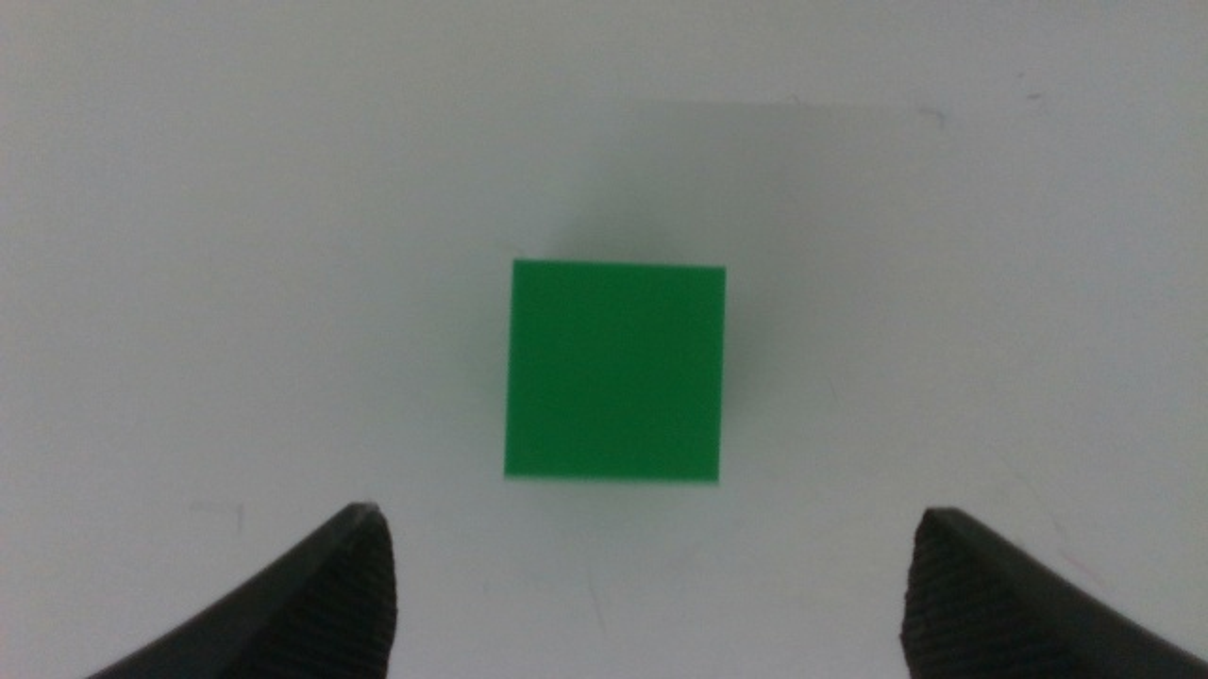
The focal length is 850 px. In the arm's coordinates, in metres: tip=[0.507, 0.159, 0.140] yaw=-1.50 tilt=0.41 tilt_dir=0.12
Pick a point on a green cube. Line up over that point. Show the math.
Green cube: pixel (618, 370)
Where the gripper would land: (640, 492)
Gap right in the picture ≈ -0.005 m
Gap up in the picture ≈ 0.028 m
Picture right, in the arm's axes = (cos(yaw), sin(yaw)) = (cos(-1.50), sin(-1.50)) = (0.071, -0.997)
Picture up, in the arm's axes = (-sin(yaw), cos(yaw)) = (0.997, 0.071)
Move = gap right × picture right + gap up × picture up = -0.005 × (0.071, -0.997) + 0.028 × (0.997, 0.071) = (0.028, 0.007) m
Target = tip + move = (0.507, 0.159) + (0.028, 0.007) = (0.535, 0.166) m
Distance to move = √(0.028² + 0.007²) = 0.029 m
Lined up to begin with (within 0.02 m)? 0.029 ≥ 0.02, so no
